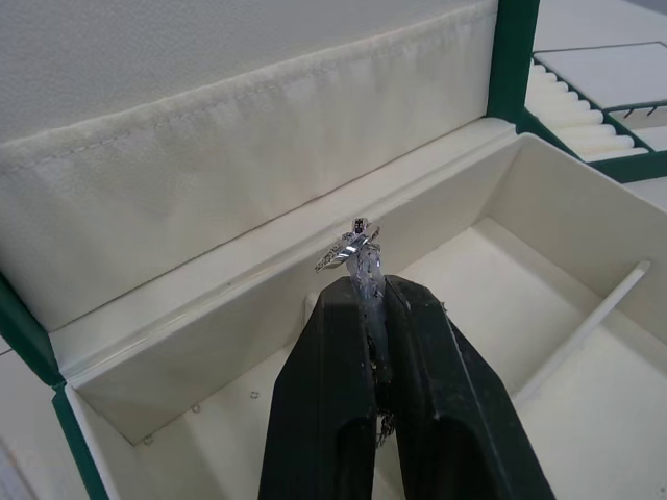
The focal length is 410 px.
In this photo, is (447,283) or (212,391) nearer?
(212,391)

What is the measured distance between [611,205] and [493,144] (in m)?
0.063

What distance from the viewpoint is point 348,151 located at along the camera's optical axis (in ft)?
0.573

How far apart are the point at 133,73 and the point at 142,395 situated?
0.097 meters

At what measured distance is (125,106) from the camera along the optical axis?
0.377 ft

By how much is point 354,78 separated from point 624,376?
177 millimetres

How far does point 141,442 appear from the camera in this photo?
14.6 centimetres

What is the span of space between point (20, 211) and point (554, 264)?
23.6cm

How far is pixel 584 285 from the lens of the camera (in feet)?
0.699

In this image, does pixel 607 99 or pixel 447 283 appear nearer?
pixel 447 283

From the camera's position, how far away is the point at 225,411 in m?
0.156

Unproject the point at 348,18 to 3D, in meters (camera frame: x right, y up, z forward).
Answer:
(0.005, 0.083, 0.148)

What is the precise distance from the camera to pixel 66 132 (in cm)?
10.8

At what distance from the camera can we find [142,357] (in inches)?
4.86

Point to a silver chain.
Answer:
(351, 247)

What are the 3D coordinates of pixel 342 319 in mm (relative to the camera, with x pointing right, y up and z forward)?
(1, -13, 73)

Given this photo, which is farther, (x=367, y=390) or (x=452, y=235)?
(x=452, y=235)

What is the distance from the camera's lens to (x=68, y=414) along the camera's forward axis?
106 millimetres
